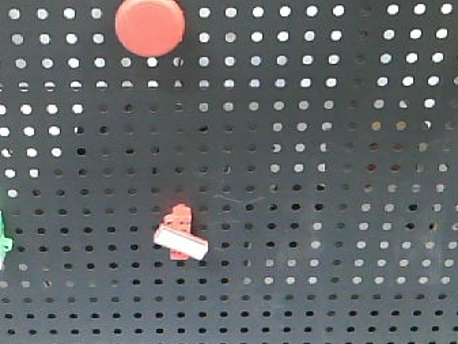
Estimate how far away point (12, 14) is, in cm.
38.9
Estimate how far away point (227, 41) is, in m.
0.40
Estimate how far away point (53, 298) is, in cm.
48.7
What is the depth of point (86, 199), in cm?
44.8
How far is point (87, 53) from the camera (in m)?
0.40
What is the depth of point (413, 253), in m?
0.47
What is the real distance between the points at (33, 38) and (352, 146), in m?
0.21
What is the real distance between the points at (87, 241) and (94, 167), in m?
0.06
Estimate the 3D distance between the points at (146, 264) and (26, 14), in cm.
19.7
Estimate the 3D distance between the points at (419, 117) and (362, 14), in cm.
8.4
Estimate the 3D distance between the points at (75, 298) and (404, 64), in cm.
28.4
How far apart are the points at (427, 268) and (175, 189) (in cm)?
19.3
